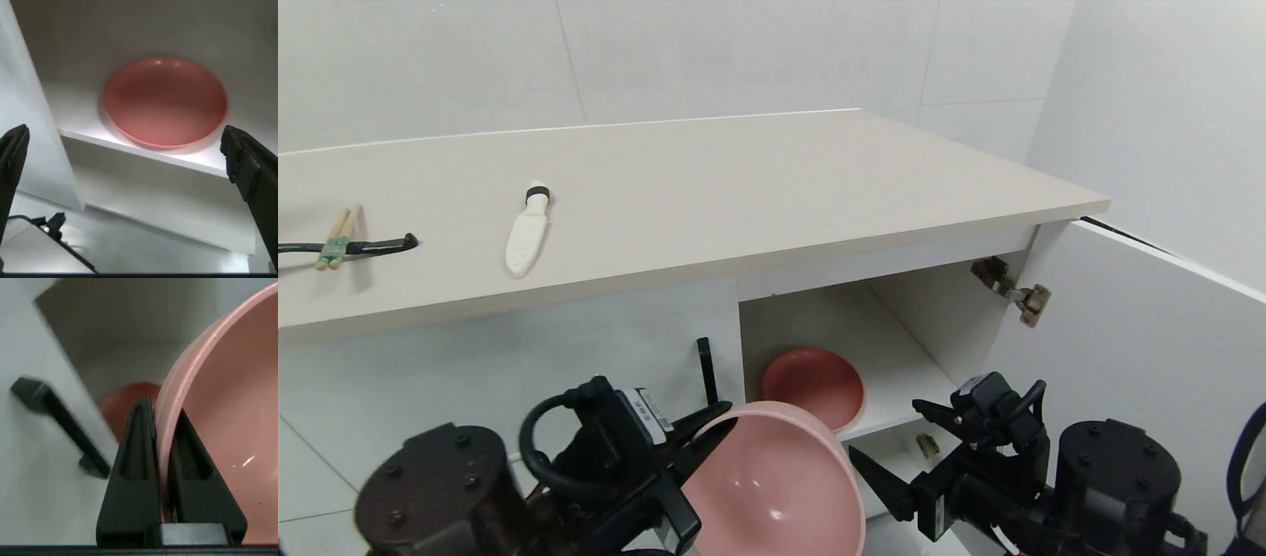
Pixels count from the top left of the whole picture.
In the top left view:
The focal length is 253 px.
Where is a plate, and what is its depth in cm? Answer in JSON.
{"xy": [164, 100], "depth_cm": 33.8}
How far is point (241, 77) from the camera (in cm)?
35.8
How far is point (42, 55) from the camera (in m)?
0.423
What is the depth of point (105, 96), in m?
0.344
